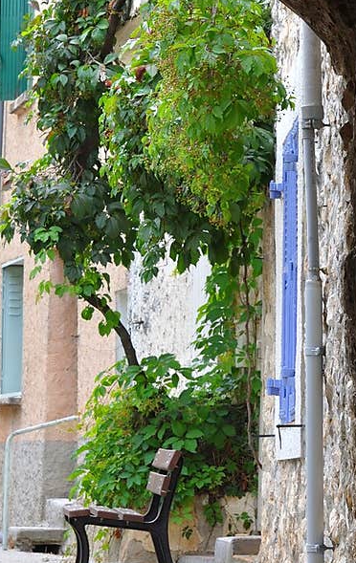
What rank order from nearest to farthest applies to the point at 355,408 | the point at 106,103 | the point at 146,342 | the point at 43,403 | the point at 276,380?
the point at 355,408 → the point at 276,380 → the point at 106,103 → the point at 146,342 → the point at 43,403

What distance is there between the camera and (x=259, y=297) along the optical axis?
952 centimetres

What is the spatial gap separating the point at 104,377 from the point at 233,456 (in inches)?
88.8

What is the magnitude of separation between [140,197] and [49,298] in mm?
5034

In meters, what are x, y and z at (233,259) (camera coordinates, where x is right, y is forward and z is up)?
(0.35, 9.62, 0.14)

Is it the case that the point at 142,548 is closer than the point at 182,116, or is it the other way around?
the point at 182,116

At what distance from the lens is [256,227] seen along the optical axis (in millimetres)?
9317

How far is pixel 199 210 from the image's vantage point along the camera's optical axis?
31.0ft

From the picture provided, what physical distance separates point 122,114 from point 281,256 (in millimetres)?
2045

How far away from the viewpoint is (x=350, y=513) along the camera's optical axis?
537 cm

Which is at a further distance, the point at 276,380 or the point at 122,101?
the point at 122,101

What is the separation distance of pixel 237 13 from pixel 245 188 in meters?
1.22

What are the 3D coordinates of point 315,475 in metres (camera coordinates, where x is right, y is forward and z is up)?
(0.57, 6.29, -0.81)

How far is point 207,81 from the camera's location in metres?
8.16

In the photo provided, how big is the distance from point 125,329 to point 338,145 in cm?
598

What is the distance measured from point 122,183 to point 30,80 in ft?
19.0

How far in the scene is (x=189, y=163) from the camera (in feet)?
28.3

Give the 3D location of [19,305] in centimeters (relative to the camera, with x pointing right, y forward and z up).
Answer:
(-176, 1660, -27)

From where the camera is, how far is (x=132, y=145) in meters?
9.71

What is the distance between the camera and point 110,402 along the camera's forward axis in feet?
35.6

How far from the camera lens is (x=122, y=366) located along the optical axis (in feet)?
34.7

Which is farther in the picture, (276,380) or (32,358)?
(32,358)

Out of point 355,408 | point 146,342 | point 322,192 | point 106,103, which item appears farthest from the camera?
point 146,342
